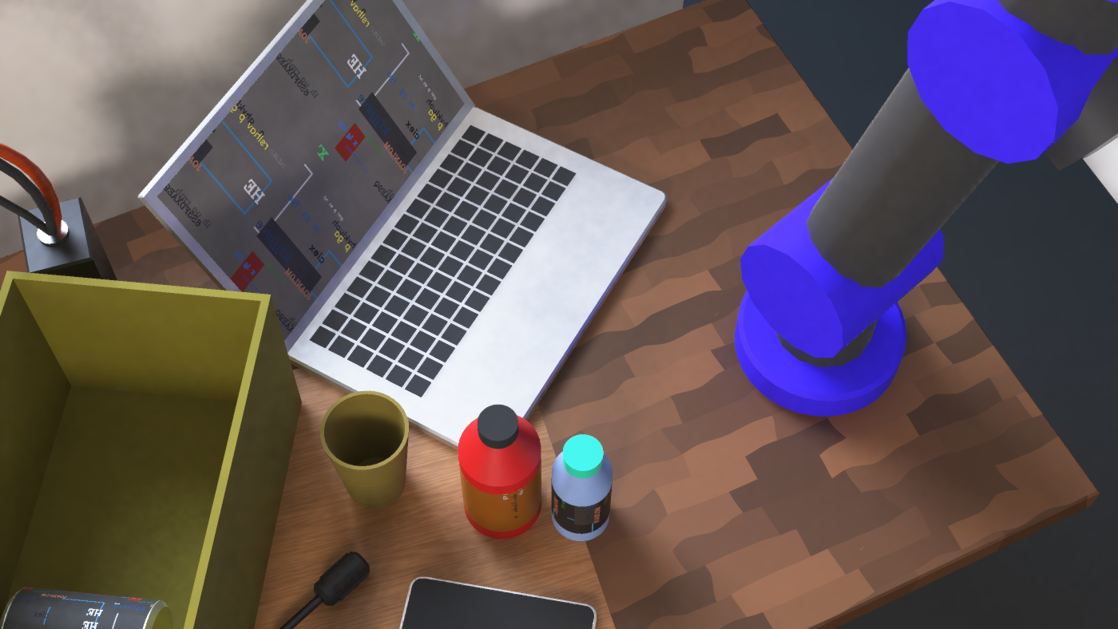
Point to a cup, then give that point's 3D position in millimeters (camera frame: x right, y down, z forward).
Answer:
(366,443), at (-154, 103, 1263)

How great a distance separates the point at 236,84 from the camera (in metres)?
1.274

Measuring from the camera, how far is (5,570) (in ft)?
3.969

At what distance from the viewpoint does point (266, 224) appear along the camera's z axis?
1298 millimetres

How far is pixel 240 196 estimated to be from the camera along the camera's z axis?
50.31 inches

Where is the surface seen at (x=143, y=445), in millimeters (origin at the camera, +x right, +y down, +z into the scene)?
(-340, 107, 1287)

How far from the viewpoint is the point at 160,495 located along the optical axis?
126.4 centimetres

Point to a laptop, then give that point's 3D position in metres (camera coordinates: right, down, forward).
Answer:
(399, 219), at (-0.141, -0.084, 1.393)

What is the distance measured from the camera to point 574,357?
1.335m

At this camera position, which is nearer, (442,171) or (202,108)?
(442,171)

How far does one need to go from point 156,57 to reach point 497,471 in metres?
0.552

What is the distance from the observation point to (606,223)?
4.565ft

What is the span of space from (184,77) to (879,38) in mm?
1408

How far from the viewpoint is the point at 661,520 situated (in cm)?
125.8

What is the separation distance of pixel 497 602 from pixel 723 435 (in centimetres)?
23.5

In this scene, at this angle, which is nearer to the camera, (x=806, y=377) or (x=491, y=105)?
(x=806, y=377)

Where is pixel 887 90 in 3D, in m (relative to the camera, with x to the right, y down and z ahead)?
(0.522, -0.356, 2.501)

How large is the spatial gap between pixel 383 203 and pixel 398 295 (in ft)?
0.298

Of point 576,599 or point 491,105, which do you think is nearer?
point 576,599
